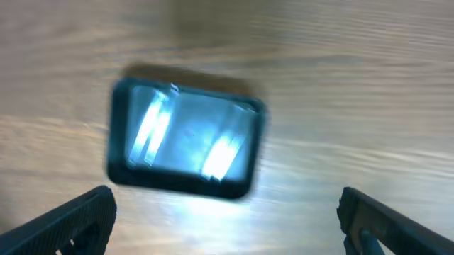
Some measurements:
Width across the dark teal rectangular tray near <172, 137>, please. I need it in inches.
The dark teal rectangular tray near <172, 137>: about 7.7 inches.

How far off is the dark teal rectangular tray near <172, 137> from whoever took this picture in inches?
12.0 inches.

